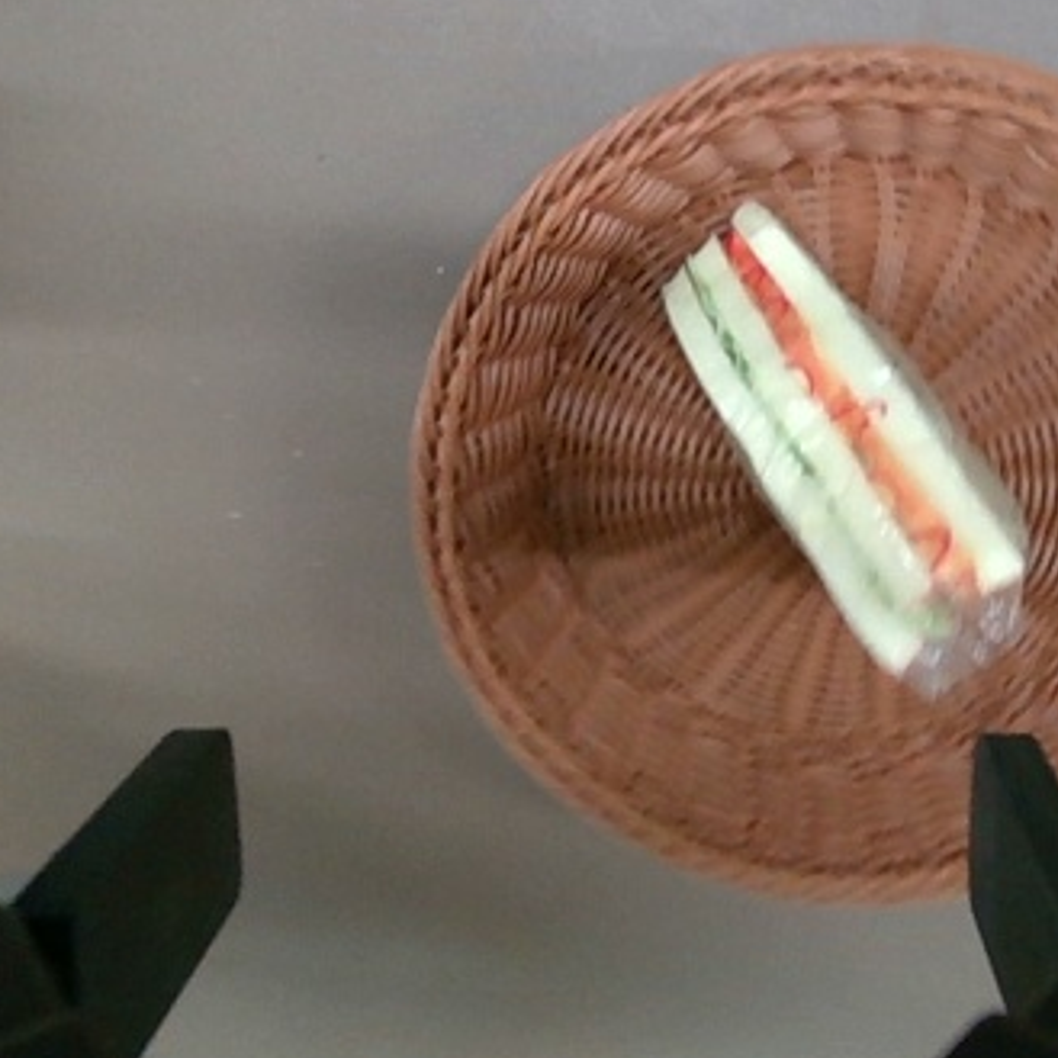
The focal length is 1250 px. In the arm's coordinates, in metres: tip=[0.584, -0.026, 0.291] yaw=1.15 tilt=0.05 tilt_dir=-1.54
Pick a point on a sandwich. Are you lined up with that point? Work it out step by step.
Sandwich: at (834, 448)
Going straight down, the gripper lands at: (695, 383)
Offset right in the image: about 0.041 m
Offset up in the image: about -0.010 m
Image right, in the arm's axes = (cos(yaw), sin(yaw)) = (cos(1.15), sin(1.15)) = (0.408, 0.913)
Image up, in the arm's axes = (-sin(yaw), cos(yaw)) = (-0.913, 0.408)
Move = offset right * image right + offset up * image up = 0.041 * (0.408, 0.913) + (-0.010) * (-0.913, 0.408) = (0.026, 0.033) m
New position = tip + move = (0.584, -0.026) + (0.026, 0.033) = (0.610, 0.007) m
Length of the move = sqrt(0.026^2 + 0.033^2) = 0.042 m
Lined up (within 0.02 m)? 0.042 >= 0.02, so no
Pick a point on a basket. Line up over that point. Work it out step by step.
Basket: at (606, 628)
Going straight down, the gripper lands at: (695, 383)
Offset right in the image: about -0.036 m
Offset up in the image: about -0.103 m
Image right, in the arm's axes = (cos(yaw), sin(yaw)) = (cos(1.15), sin(1.15)) = (0.408, 0.913)
Image up, in the arm's axes = (-sin(yaw), cos(yaw)) = (-0.913, 0.408)
Move = offset right * image right + offset up * image up = -0.036 * (0.408, 0.913) + (-0.103) * (-0.913, 0.408) = (0.079, -0.075) m
New position = tip + move = (0.584, -0.026) + (0.079, -0.075) = (0.663, -0.101) m
Length of the move = sqrt(0.079^2 + (-0.075)^2) = 0.109 m
Already lined up (within 0.02 m)? 0.109 >= 0.02, so no
